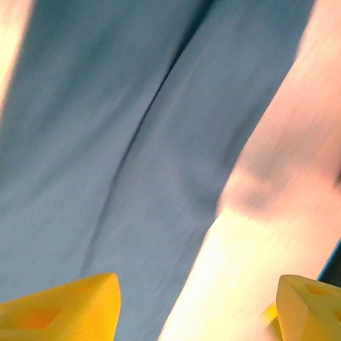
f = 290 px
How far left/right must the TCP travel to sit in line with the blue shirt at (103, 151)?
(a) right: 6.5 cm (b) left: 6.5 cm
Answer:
(b)
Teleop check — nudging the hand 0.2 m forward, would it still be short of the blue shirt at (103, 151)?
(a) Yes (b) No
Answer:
(b)
